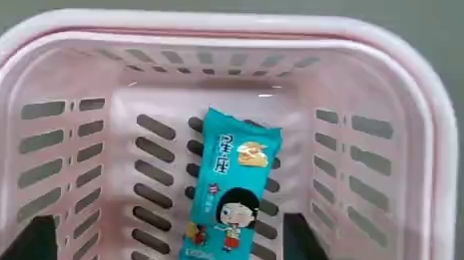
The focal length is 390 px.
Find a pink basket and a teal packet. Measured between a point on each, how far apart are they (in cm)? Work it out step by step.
Pink basket: pixel (85, 104), depth: about 25.4 cm
Teal packet: pixel (239, 149), depth: about 26.9 cm
Difference in the image plane: about 10.9 cm
Depth difference = 26.9 - 25.4 = 1.5 cm
Straight-line distance = sqrt(difference in the image plane^2 + depth difference^2) = sqrt(10.9^2 + 1.5^2) = 11.0 cm
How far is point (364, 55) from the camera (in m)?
0.15
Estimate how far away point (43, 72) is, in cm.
18.3
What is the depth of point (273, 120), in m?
0.30
